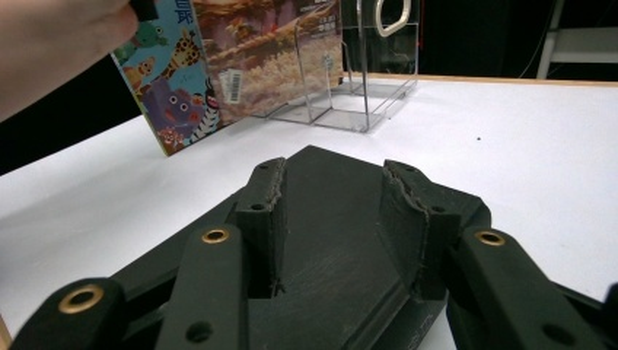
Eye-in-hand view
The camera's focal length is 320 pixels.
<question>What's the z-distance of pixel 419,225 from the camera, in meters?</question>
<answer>0.076 m.</answer>
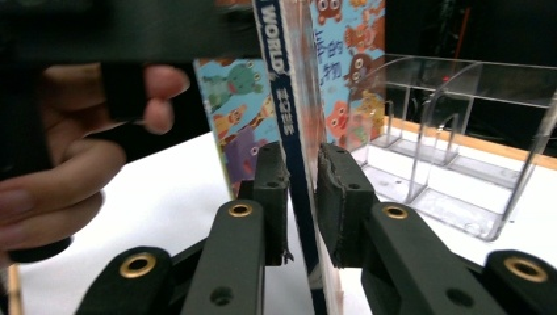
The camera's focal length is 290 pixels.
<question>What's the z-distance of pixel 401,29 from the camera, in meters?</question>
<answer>1.399 m.</answer>
